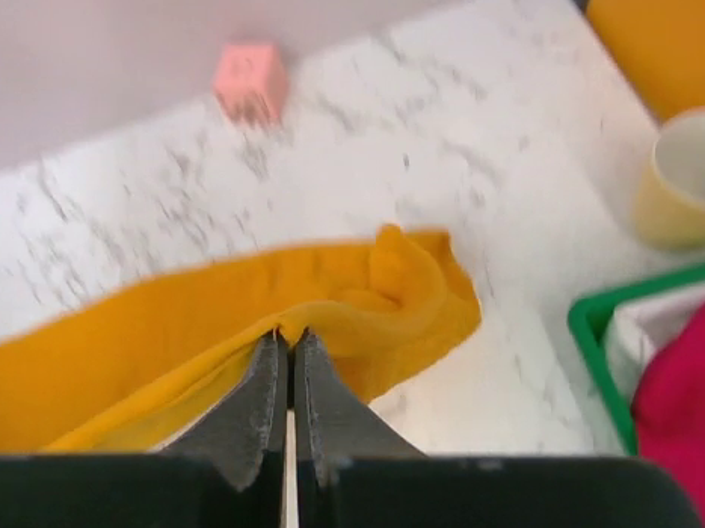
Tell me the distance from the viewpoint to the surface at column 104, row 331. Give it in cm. The distance from the camera to the surface at column 104, row 331 is 55.1 centimetres.
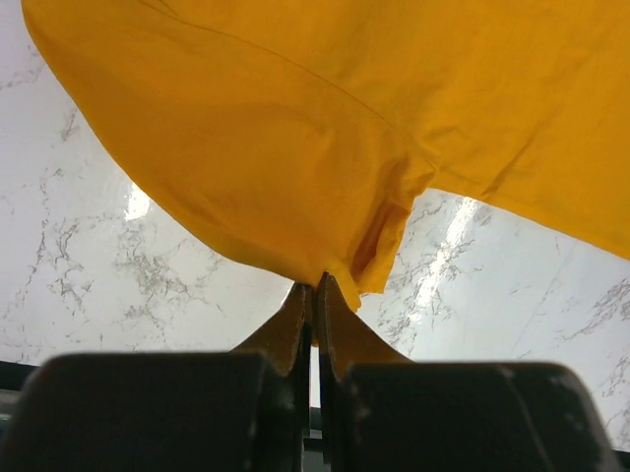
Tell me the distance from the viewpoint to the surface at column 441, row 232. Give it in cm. The distance from the camera to the surface at column 441, row 232 is 24.2 centimetres.
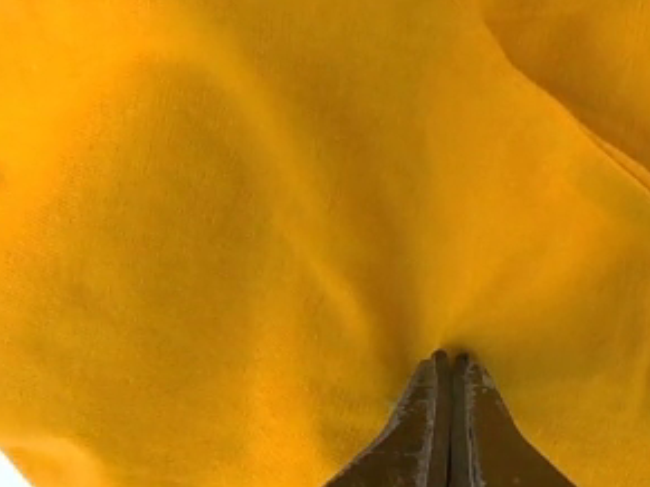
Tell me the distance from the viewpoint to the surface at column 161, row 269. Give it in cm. The distance from the camera to the surface at column 161, row 269 is 15.1 centimetres.
